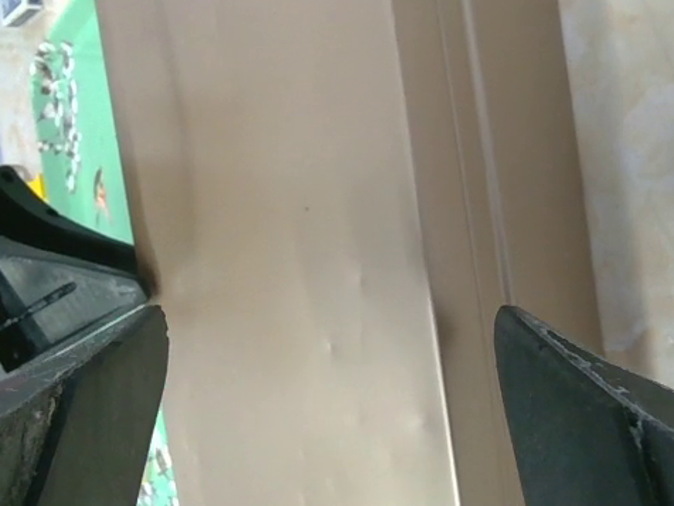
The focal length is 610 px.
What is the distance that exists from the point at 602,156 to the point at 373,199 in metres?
0.080

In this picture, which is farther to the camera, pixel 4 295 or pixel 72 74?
pixel 72 74

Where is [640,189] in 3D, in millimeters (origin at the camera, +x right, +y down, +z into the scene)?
(93, -20, 185)

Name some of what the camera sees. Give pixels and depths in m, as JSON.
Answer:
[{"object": "lid", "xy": [285, 173], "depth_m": 0.197}]

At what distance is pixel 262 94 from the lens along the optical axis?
0.659ft

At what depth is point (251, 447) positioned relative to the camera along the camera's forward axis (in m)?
0.243

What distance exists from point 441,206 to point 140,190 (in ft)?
0.574

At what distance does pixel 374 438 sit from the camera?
18.3 cm

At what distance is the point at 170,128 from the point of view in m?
0.254

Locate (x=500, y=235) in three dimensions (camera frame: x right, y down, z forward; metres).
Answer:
(0.045, -0.005, 0.168)

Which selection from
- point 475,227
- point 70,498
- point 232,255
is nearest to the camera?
point 70,498

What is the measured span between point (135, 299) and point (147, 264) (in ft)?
0.058

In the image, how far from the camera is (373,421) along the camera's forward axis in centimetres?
18.3

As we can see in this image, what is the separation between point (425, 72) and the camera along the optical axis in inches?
6.15

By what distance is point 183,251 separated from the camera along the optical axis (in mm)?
262

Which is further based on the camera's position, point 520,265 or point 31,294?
point 31,294

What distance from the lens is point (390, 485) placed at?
18.1 centimetres

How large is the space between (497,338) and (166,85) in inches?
6.90
